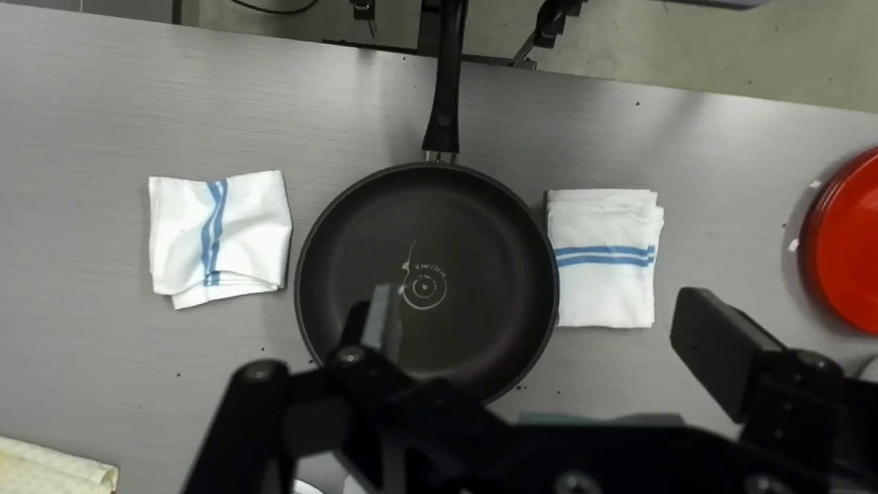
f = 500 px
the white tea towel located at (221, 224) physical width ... 16.8 centimeters
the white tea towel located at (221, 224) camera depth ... 61.9 centimeters
